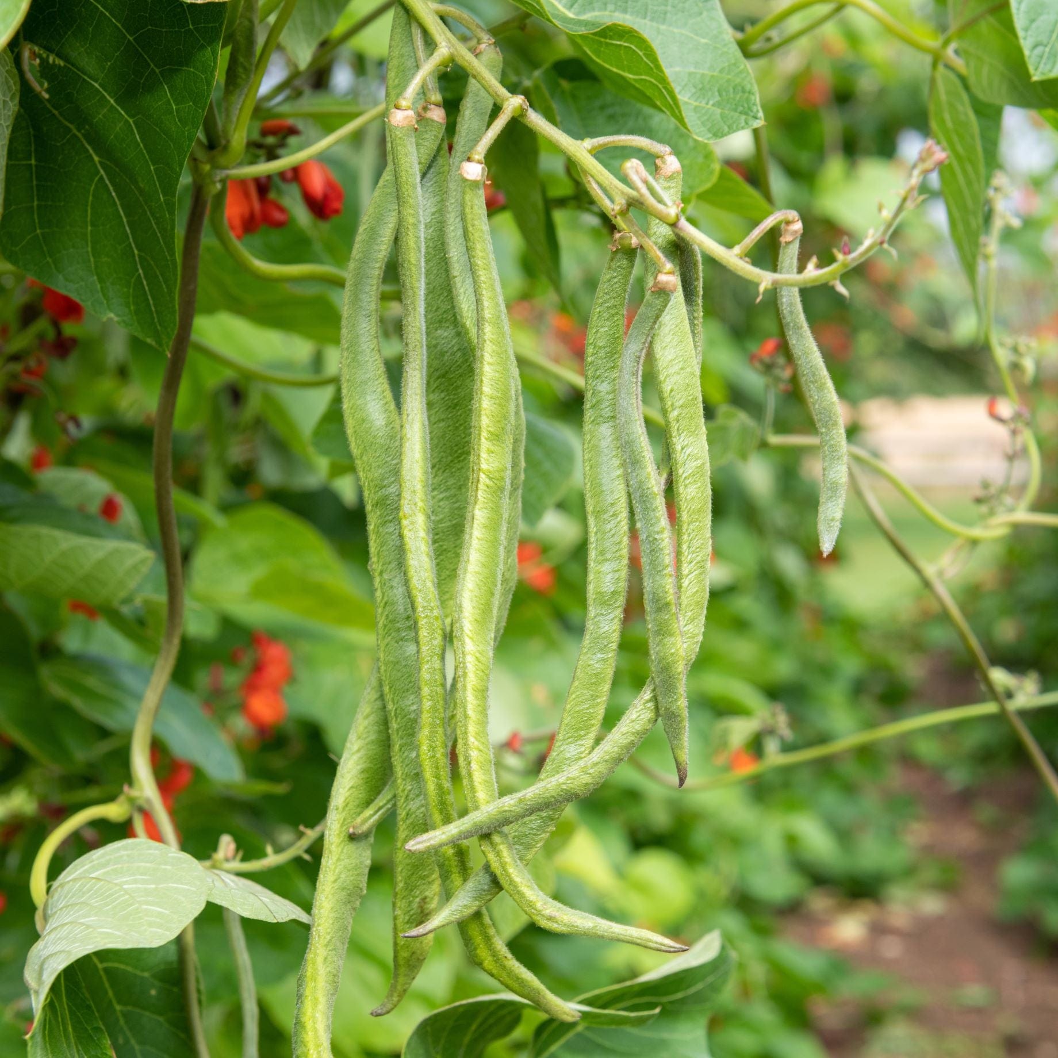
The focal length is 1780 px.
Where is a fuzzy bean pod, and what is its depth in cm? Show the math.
Location: (600, 570)
Edges: (483, 904), (627, 237)
Span in pixels = sqrt((627 - 483)**2 + (904 - 237)**2) = 682 px
Real span ~ 15.9 cm
Distance = focal length * real span / span in pixels = 1780 * 15.9 / 682 = 41.5 cm
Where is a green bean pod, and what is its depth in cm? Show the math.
Location: (384, 518)
Edges: (399, 7), (399, 1000)
Span in pixels = 1000 - 7 = 993 px
Real span ~ 24.1 cm
Distance = focal length * real span / span in pixels = 1780 * 24.1 / 993 = 43.2 cm
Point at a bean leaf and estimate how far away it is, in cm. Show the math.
Location: (961, 166)
Edges: (942, 66), (976, 289)
Span in pixels = sqrt((976 - 942)**2 + (289 - 66)**2) = 226 px
Real span ~ 7.6 cm
Distance = focal length * real span / span in pixels = 1780 * 7.6 / 226 = 59.9 cm
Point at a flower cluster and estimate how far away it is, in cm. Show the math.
Location: (258, 190)
Edges: (224, 216), (326, 166)
Span in pixels = sqrt((326 - 224)**2 + (216 - 166)**2) = 114 px
Real span ~ 3.8 cm
Distance = focal length * real span / span in pixels = 1780 * 3.8 / 114 = 59.3 cm
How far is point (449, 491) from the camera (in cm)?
44.4
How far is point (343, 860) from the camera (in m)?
0.42
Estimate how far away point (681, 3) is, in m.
0.48
